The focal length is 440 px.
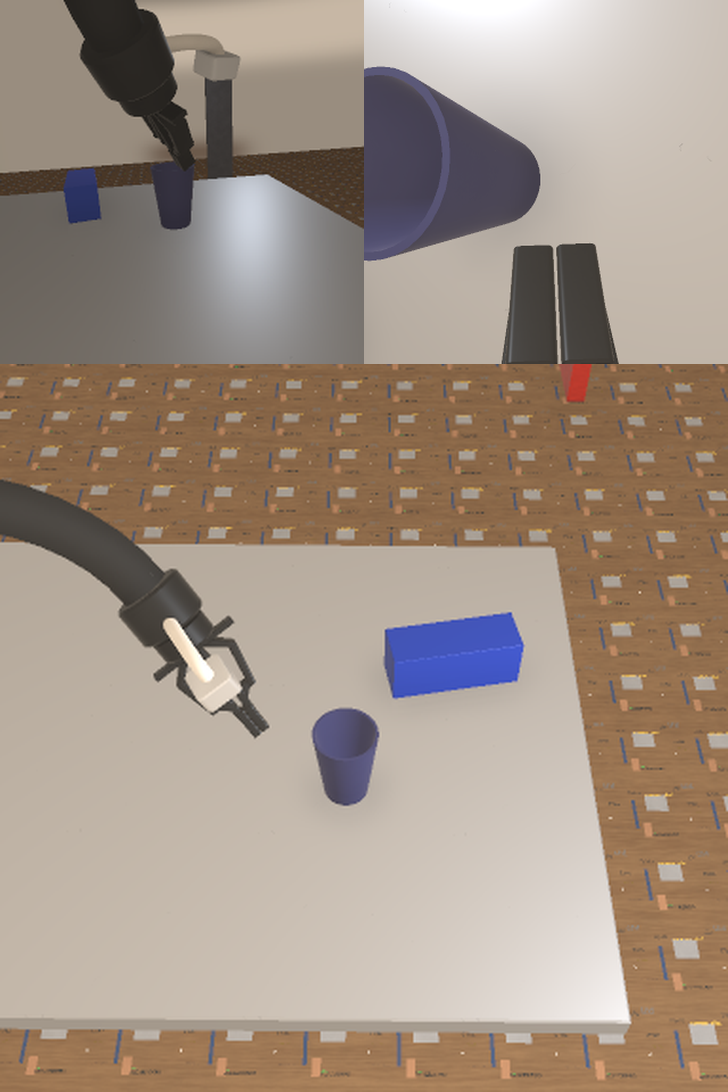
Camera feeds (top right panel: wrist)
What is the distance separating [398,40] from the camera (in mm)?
277

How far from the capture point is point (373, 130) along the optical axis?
0.19 m

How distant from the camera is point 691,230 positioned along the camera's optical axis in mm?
202

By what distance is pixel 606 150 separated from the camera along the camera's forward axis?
0.722ft

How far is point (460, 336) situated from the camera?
0.25 m

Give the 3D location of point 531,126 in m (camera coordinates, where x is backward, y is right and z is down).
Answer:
(-0.237, -0.008, -0.030)

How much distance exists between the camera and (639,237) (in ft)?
0.69

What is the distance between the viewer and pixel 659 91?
0.21 m

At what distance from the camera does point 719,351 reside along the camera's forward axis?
19.4 cm

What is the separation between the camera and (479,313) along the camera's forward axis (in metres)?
0.24
